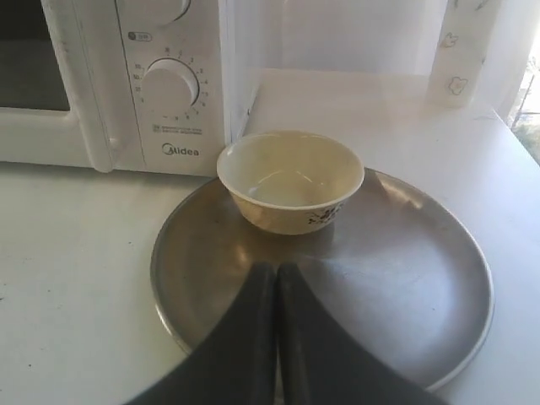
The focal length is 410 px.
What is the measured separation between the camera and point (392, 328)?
0.280m

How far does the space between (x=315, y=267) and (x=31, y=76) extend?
30.0 cm

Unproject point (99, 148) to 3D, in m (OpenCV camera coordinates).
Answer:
(-0.153, -0.030, 0.378)

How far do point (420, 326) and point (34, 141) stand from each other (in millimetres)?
381

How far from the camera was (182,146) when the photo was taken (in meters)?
0.397

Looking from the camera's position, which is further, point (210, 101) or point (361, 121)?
point (361, 121)

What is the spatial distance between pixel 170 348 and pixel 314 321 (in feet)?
0.694

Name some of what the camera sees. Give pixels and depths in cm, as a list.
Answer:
- bowl [289,179]: 40.5 cm
- bottle [468,46]: 55.9 cm
- tray [405,278]: 31.5 cm

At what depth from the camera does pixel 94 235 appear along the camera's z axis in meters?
0.356

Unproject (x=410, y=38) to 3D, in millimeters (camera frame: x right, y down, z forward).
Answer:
(235, -240, 698)

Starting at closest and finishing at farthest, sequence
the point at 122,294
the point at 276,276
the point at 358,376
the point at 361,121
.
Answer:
the point at 358,376
the point at 276,276
the point at 122,294
the point at 361,121

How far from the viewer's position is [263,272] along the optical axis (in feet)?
0.362

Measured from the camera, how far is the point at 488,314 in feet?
0.920

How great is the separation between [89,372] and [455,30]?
563 millimetres

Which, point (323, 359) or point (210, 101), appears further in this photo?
point (210, 101)

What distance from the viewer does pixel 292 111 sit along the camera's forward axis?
1.887 ft

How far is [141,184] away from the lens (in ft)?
1.377

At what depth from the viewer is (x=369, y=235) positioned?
1.166 ft
